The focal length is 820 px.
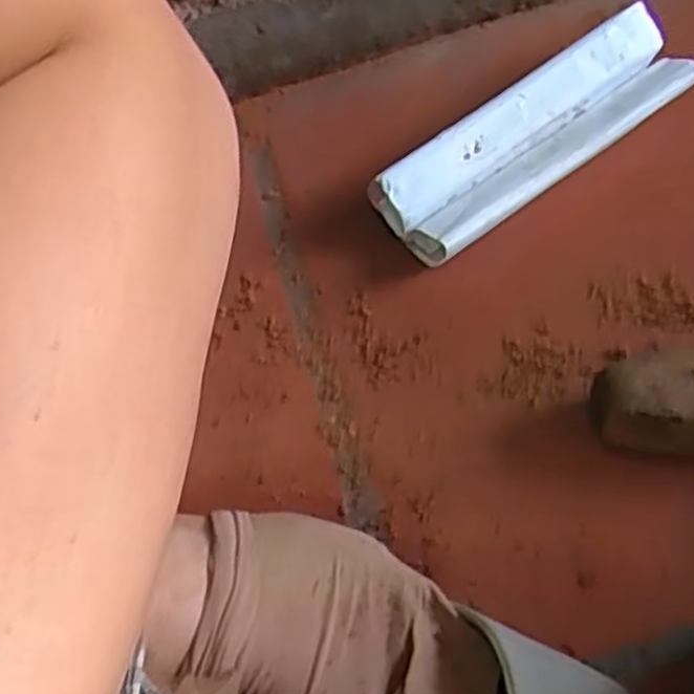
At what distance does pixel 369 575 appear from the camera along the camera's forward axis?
37.1 cm

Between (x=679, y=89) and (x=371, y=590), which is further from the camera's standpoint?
(x=679, y=89)

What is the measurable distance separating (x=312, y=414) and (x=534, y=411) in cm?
12.1

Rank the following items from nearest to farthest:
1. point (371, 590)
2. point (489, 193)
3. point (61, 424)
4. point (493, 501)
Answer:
point (61, 424) < point (371, 590) < point (493, 501) < point (489, 193)

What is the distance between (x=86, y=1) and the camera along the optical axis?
0.157 metres

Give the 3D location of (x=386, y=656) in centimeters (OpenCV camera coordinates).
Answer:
(1.7, 13.1, 35.5)

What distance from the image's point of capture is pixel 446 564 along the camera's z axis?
41.8cm

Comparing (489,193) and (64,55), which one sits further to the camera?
(489,193)

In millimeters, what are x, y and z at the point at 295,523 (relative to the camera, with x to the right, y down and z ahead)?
(-24, 82, 388)

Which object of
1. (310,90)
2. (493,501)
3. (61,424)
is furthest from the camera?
(310,90)

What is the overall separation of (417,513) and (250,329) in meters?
0.144

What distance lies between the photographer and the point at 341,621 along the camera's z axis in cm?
35.8

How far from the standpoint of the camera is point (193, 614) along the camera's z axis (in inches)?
13.39

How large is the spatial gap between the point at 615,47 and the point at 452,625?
0.377 meters

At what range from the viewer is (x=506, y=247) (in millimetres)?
507

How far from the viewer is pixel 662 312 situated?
0.475 m

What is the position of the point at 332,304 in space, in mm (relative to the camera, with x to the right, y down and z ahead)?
(-8, -25, 491)

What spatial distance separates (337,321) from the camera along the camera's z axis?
0.481 metres

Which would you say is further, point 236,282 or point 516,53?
point 516,53

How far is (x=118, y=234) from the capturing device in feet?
0.500

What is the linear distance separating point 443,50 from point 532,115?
0.413 ft

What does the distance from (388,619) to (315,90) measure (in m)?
0.371
